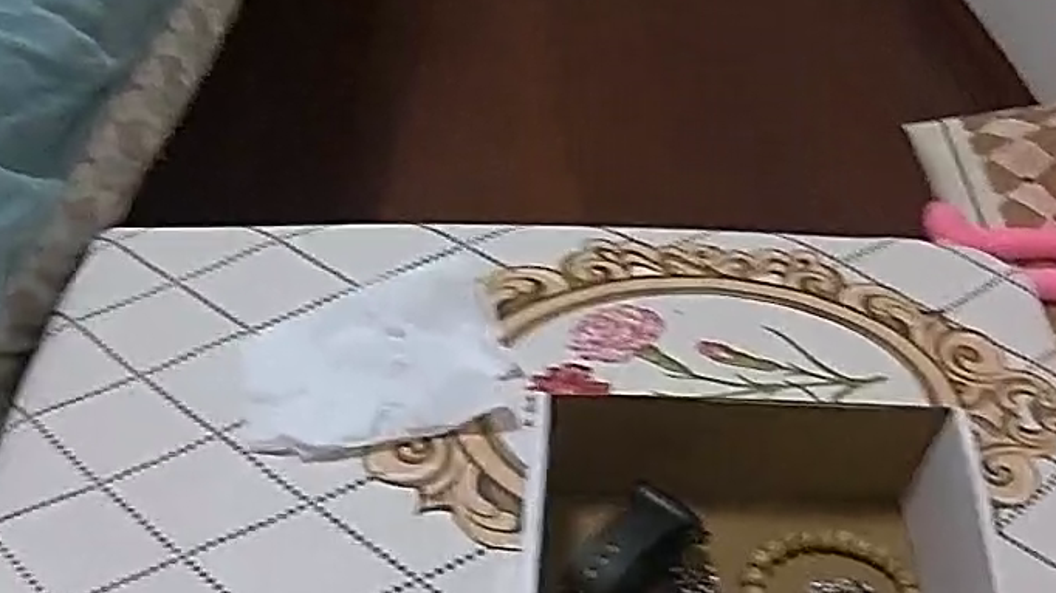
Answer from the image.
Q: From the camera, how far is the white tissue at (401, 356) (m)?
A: 0.459 m.
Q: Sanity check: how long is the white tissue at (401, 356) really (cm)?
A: 12.6 cm.
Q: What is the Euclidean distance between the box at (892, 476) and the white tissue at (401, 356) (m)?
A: 0.236 m.
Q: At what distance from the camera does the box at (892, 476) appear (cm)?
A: 37.1 cm.
